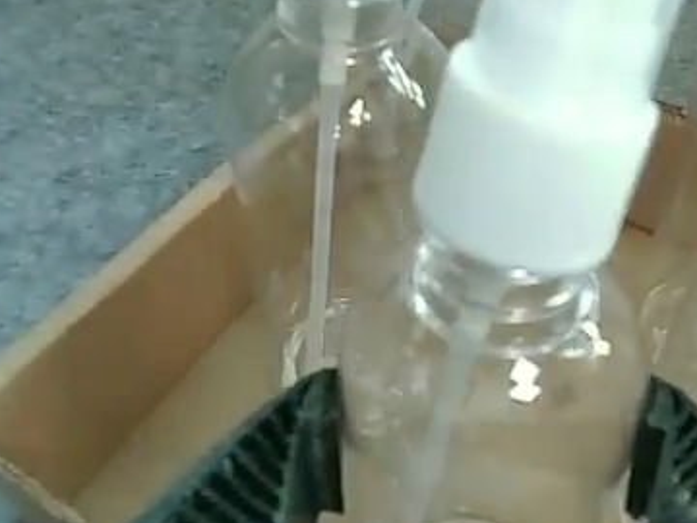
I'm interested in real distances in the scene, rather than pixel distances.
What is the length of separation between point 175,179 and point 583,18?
7.64 inches

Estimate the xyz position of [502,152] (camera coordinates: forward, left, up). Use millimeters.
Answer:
(82, -15, 10)

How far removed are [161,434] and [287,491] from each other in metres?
0.11

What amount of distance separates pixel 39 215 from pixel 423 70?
0.478 feet

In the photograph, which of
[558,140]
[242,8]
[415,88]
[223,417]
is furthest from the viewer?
[242,8]

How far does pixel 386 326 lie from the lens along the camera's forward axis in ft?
0.35

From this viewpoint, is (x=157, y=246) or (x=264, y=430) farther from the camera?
(x=157, y=246)

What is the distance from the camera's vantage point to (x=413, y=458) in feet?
0.36

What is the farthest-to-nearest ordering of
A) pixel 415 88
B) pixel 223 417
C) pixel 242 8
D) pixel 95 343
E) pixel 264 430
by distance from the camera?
1. pixel 242 8
2. pixel 223 417
3. pixel 95 343
4. pixel 415 88
5. pixel 264 430

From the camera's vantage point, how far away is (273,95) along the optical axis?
145mm

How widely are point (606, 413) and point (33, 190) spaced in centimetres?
19.4

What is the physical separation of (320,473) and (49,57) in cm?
22.0

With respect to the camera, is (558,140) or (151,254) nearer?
(558,140)

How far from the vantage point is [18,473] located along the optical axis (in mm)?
160

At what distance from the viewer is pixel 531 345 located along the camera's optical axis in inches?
3.83

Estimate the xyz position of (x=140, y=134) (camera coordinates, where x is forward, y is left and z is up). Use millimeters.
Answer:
(266, 61, 37)

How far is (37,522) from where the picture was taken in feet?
0.59

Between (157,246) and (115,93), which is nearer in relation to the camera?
(157,246)

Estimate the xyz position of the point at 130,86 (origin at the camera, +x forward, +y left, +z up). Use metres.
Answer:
(0.280, 0.067, 0.054)

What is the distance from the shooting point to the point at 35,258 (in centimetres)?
23.8

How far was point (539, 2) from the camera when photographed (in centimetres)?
7.3

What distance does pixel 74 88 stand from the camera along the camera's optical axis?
280 mm
